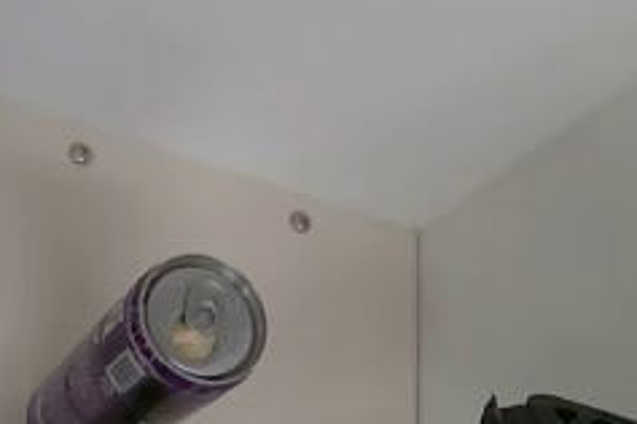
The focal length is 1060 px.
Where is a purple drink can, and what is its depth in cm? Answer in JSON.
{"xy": [181, 339], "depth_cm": 40.3}
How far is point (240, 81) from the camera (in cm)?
55.6
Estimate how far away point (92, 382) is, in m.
0.44
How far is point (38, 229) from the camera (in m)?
0.56
